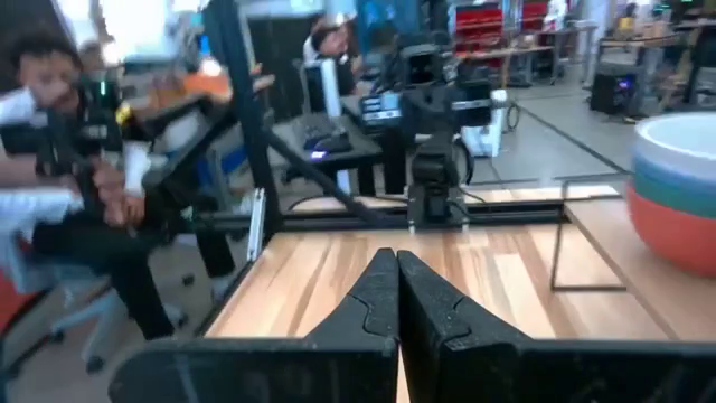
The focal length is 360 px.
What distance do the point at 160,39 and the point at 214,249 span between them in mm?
2861

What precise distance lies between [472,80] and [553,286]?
35.0 centimetres

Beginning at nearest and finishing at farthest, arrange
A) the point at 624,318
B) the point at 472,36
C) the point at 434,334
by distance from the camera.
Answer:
the point at 434,334 → the point at 624,318 → the point at 472,36

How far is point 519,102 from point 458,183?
4.806m

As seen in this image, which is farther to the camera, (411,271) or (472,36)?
(472,36)

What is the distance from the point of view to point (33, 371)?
145.2cm

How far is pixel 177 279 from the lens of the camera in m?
1.967

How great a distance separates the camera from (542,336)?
1.603ft

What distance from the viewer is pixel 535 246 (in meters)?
0.688

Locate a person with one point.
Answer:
(110, 193)

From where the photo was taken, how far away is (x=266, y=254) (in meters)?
0.753

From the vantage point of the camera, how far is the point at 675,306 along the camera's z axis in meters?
0.314

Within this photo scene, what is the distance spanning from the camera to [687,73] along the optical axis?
139.79 inches

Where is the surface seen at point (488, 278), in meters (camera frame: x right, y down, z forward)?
(0.207, 0.130, 0.614)

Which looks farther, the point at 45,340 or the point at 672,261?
the point at 45,340

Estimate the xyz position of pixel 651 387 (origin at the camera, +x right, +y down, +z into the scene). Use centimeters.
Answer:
(2.8, 1.8, 3.5)

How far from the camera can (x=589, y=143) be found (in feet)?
11.729

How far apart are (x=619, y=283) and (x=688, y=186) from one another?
0.315 meters
